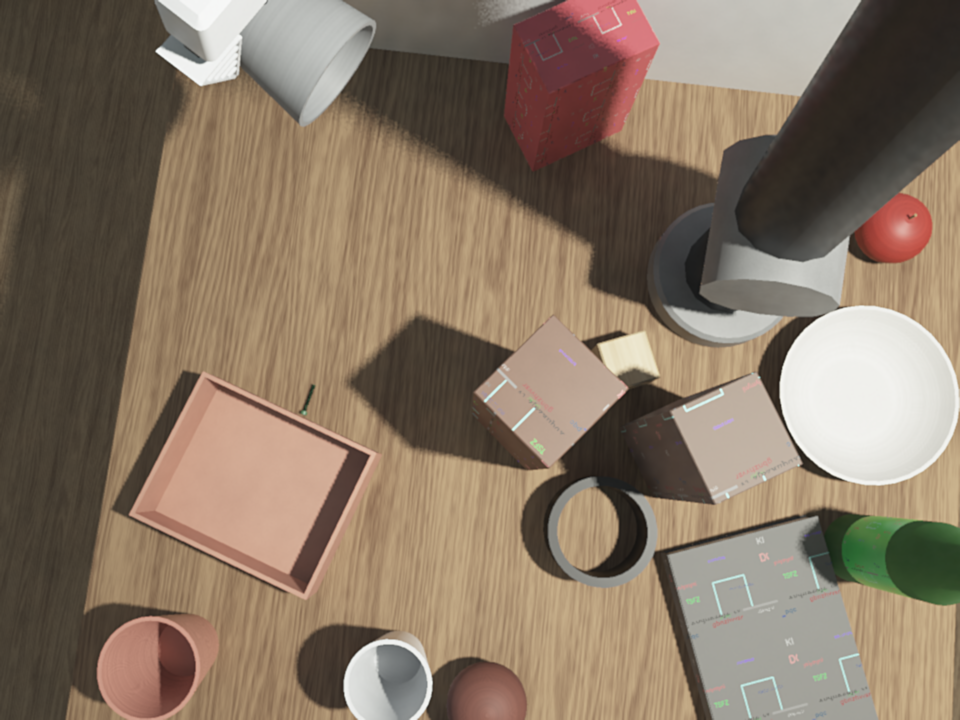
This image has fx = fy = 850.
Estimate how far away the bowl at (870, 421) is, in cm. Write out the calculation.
Actual span ~ 15.6 cm
Endpoints: (870, 307), (870, 484)
Apparent span = 484 - 307 = 177 px
Depth = focal length * actual span / apparent span = 850 * 15.6 / 177 = 74.9 cm
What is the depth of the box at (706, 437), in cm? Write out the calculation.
Actual span ~ 7.3 cm
Endpoints: (687, 396), (734, 495)
Apparent span = sqrt((734 - 687)**2 + (495 - 396)**2) = 110 px
Depth = focal length * actual span / apparent span = 850 * 7.3 / 110 = 56.4 cm
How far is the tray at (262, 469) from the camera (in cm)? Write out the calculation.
Actual span ~ 13.9 cm
Endpoints: (220, 558), (290, 411)
Apparent span = sqrt((290 - 220)**2 + (558 - 411)**2) = 163 px
Depth = focal length * actual span / apparent span = 850 * 13.9 / 163 = 72.5 cm
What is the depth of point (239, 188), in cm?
79.3
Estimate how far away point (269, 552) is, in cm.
74.5
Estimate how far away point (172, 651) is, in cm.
73.2
